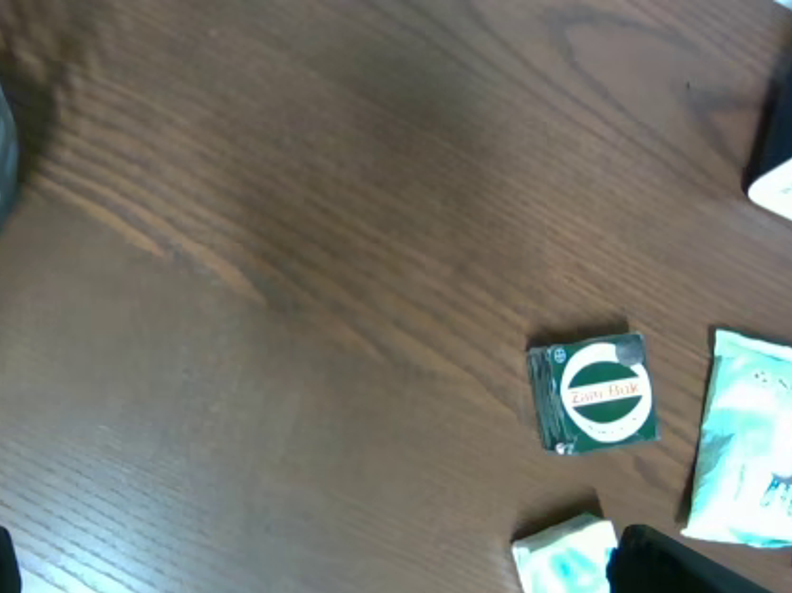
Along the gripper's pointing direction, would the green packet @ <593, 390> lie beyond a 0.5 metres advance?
nope
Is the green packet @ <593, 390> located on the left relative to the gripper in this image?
nope
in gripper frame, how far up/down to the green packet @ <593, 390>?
0.103 metres down
